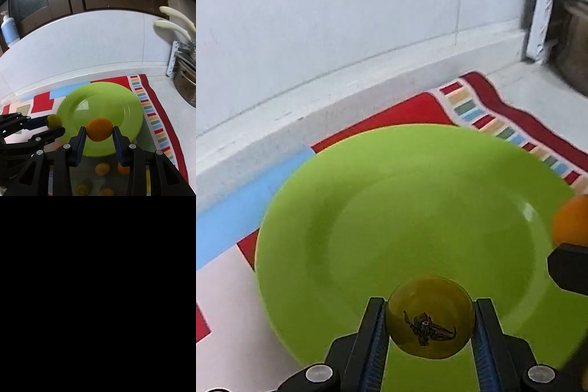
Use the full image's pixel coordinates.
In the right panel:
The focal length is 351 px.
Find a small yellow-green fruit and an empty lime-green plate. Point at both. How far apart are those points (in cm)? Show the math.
Small yellow-green fruit: pixel (428, 317), depth ≈ 10.5 cm
Empty lime-green plate: pixel (376, 202), depth ≈ 25.1 cm
Gap across the image ≈ 5.7 cm
Depth gap = 25.1 - 10.5 = 14.6 cm
Total distance = √(gap across the image² + depth gap²) = √(5.7² + 14.6²) = 15.7 cm
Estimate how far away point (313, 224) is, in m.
0.227
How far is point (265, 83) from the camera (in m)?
0.230
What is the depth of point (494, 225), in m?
0.242
